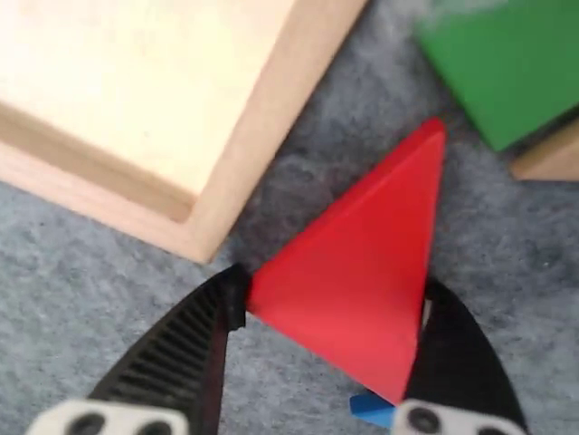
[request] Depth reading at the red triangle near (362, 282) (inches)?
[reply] 4.1 inches
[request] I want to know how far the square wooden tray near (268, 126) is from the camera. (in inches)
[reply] 3.2 inches
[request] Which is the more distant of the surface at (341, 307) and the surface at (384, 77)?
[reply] The surface at (341, 307)
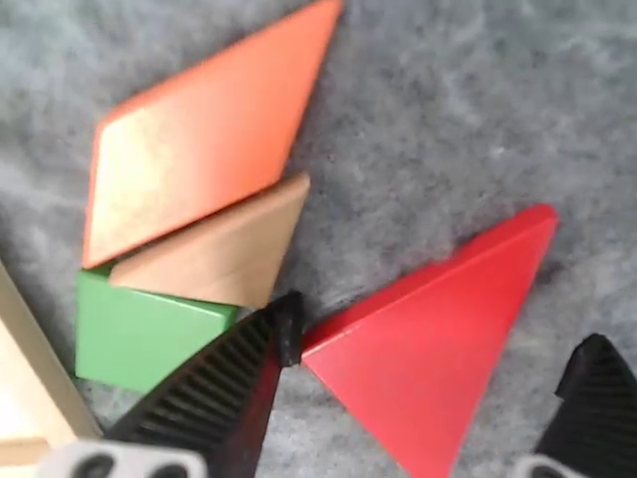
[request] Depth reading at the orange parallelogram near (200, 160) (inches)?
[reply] 3.3 inches
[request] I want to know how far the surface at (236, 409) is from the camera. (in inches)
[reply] 3.4 inches
